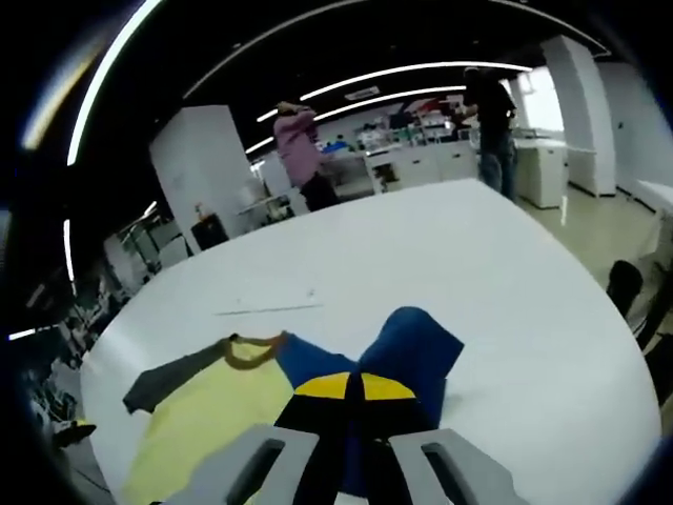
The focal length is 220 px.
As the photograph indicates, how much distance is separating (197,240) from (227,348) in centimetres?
267.3

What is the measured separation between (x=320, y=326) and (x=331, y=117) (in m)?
6.349

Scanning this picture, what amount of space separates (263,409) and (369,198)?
0.806 meters

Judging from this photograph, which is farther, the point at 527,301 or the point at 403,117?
the point at 403,117

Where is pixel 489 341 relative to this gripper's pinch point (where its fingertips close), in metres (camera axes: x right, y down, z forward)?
(0.144, 0.022, 0.076)

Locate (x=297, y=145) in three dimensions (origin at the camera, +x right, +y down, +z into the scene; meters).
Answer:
(-0.395, -0.961, 1.475)

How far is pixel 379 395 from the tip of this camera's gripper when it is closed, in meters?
0.043

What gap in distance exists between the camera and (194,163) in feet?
6.795

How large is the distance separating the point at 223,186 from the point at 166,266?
1530 millimetres

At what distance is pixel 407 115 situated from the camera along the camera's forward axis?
4.427 metres

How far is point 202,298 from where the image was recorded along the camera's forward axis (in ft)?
1.848

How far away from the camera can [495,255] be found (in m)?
0.318

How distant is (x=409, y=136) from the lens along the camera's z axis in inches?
181.92

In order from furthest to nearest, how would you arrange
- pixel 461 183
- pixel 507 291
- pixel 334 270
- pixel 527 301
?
pixel 461 183
pixel 334 270
pixel 507 291
pixel 527 301

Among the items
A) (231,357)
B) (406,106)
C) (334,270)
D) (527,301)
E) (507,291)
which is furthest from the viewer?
(406,106)

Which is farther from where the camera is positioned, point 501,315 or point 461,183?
point 461,183

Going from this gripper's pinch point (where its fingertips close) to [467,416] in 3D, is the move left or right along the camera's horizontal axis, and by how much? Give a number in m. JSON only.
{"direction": "right", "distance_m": 0.095}

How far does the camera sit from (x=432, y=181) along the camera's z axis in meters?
1.905

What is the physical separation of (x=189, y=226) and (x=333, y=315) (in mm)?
3165

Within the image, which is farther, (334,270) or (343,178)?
(343,178)

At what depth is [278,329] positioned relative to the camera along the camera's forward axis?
342mm

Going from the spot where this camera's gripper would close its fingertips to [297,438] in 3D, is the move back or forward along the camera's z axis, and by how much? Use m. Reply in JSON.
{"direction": "back", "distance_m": 0.074}

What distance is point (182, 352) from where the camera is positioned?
359 millimetres

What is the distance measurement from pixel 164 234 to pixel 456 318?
200.78 inches

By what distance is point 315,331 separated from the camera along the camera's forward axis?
313 mm

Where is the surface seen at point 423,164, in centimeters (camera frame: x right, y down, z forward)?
(70.2, -101.1, 185.4)

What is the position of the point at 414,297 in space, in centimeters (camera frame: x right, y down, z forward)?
(9.4, 3.7, 30.9)
